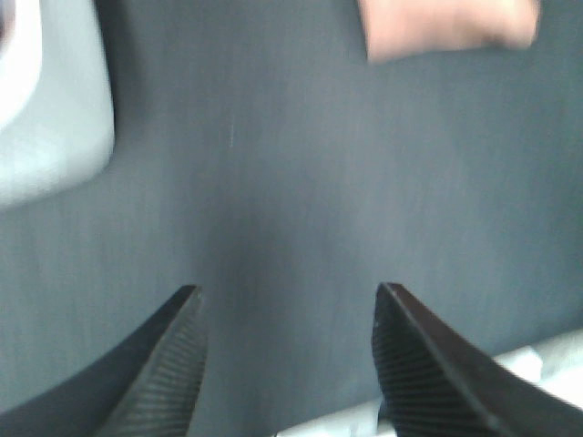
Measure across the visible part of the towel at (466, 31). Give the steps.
Physical span ≈ 18.2 cm
Edges: (363, 31), (536, 31)
Apparent span = 536 - 363 = 173 px
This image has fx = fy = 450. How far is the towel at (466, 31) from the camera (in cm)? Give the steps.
Distance from the camera = focal length * physical span / apparent span = 450 * 18.2 / 173 = 47.3 cm
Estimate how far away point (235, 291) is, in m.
0.39
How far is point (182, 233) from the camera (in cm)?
39.5
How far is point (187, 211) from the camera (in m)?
0.40
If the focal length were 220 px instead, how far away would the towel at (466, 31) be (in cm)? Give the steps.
Distance from the camera = focal length * physical span / apparent span = 220 * 18.2 / 173 = 23.1 cm
